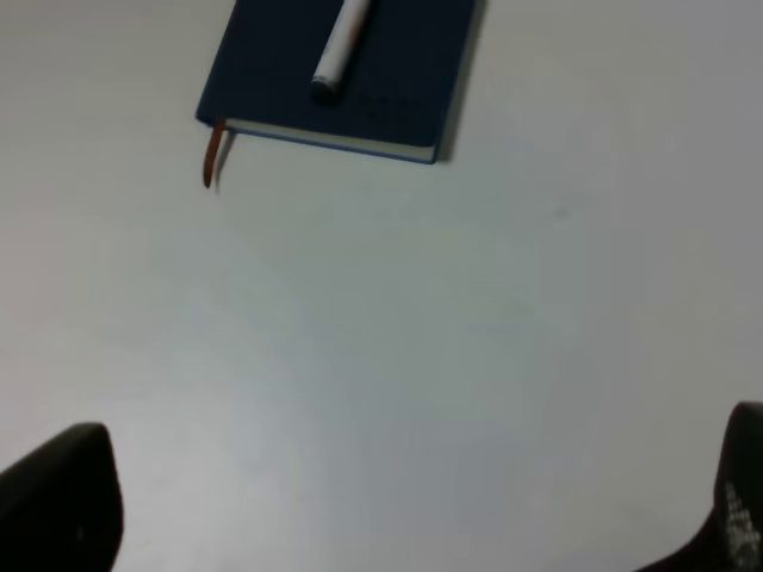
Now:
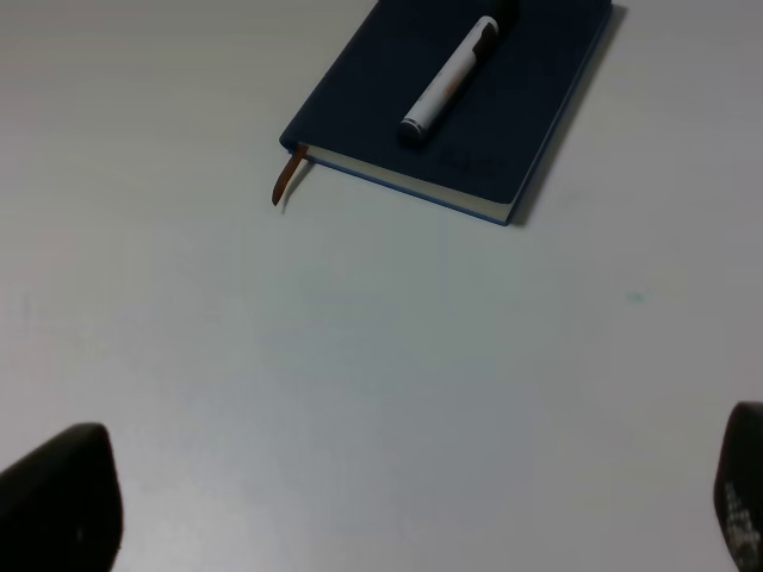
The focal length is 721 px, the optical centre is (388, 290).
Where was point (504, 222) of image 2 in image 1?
[430, 161]
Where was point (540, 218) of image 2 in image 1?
[463, 149]
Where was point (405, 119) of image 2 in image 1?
[315, 77]
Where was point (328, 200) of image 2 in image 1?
[258, 170]
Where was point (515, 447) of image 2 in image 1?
[476, 376]
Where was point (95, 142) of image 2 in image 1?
[12, 152]
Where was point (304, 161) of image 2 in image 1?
[226, 133]
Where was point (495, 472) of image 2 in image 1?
[462, 402]
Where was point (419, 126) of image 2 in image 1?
[330, 82]
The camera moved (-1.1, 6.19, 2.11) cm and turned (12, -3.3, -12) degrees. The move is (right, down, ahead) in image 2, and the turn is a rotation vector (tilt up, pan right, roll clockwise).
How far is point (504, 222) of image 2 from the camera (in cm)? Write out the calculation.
In image 1: (430, 161)
Lens distortion: small
Without the rotation = (430, 161) rotated by (-12, 3.3, 12) degrees = (481, 328)
Shift in y = 328 − 222 = 106 px
Pixels from centre = 328 − 290 = 38 px
Depth = (focal length × move down − pixels from centre × move ahead) / shift = (721 × 6.19 − 38 × 2.11) / 106 = (4462.99 − 80.18) / 106 = 4382.81 / 106 = 41.3 cm
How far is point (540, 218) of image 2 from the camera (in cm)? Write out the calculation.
In image 1: (463, 149)
Lens distortion: small
Without the rotation = (463, 149) rotated by (-12, 3.3, 12) degrees = (515, 323)
Shift in y = 323 − 218 = 105 px
Pixels from centre = 323 − 290 = 33 px
Depth = (focal length × move down − pixels from centre × move ahead) / shift = (721 × 6.19 − 33 × 2.11) / 105 = (4462.99 − 69.63) / 105 = 4393.36 / 105 = 41.8 cm
